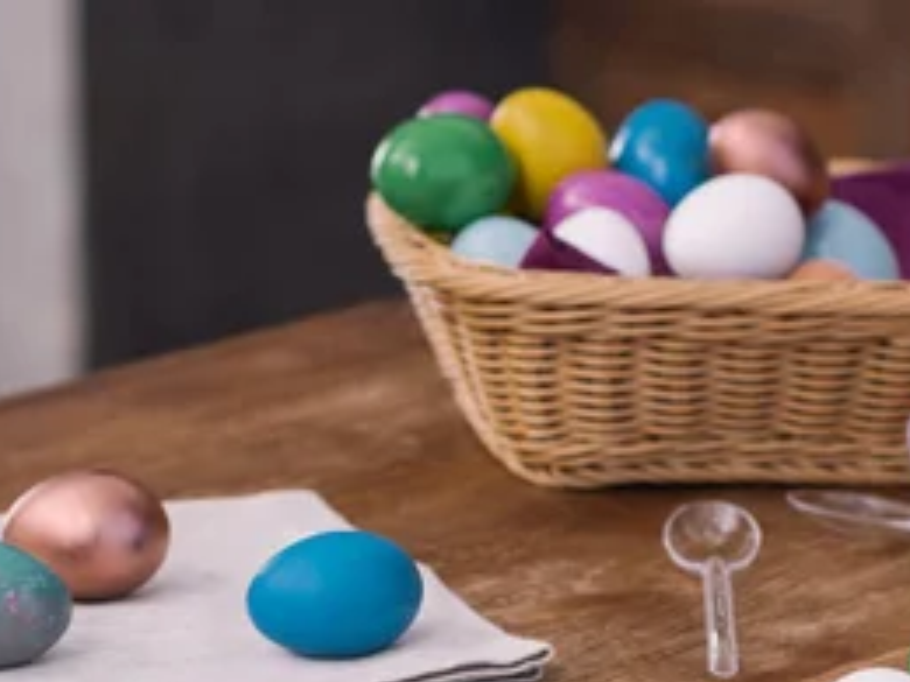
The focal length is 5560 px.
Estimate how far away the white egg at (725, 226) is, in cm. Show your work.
Edge pixels: (663, 227), (806, 227)
Physical size ≈ 5.5 cm
Apparent size = 806 - 663 = 143 px
Depth = focal length * physical size / apparent size = 5560 * 5.5 / 143 = 213.8 cm
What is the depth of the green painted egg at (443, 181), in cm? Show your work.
Edge pixels: (369, 177), (517, 177)
Physical size ≈ 5.8 cm
Apparent size = 517 - 369 = 148 px
Depth = focal length * physical size / apparent size = 5560 * 5.8 / 148 = 217.9 cm
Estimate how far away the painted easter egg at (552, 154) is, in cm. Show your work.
Edge pixels: (499, 100), (542, 218)
Physical size ≈ 5.0 cm
Apparent size = sqrt((542 - 499)^2 + (218 - 100)^2) = 126 px
Depth = focal length * physical size / apparent size = 5560 * 5.0 / 126 = 220.6 cm
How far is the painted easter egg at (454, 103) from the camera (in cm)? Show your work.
Edge pixels: (422, 104), (493, 111)
Physical size ≈ 2.9 cm
Apparent size = sqrt((493 - 422)^2 + (111 - 104)^2) = 71 px
Depth = focal length * physical size / apparent size = 5560 * 2.9 / 71 = 227.1 cm
